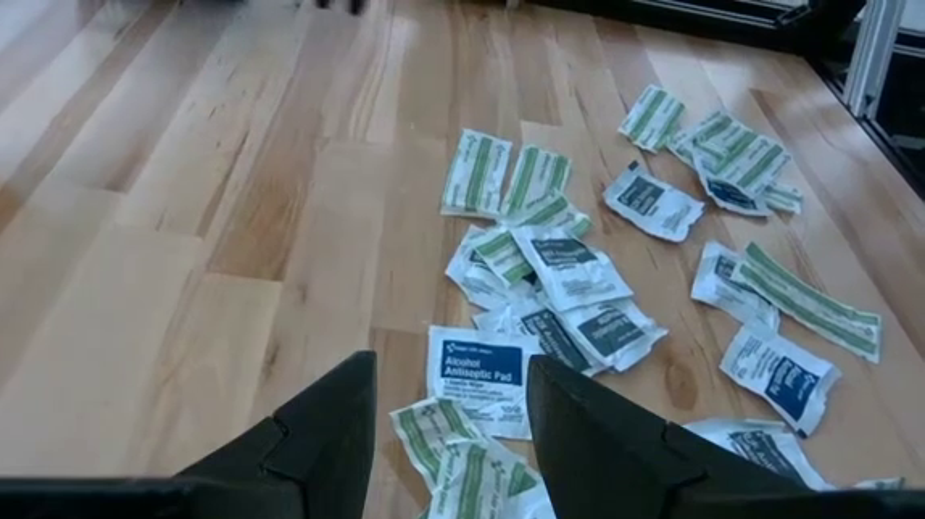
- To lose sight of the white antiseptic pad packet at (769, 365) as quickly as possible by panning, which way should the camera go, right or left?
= left
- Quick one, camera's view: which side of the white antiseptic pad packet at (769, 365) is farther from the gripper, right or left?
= right
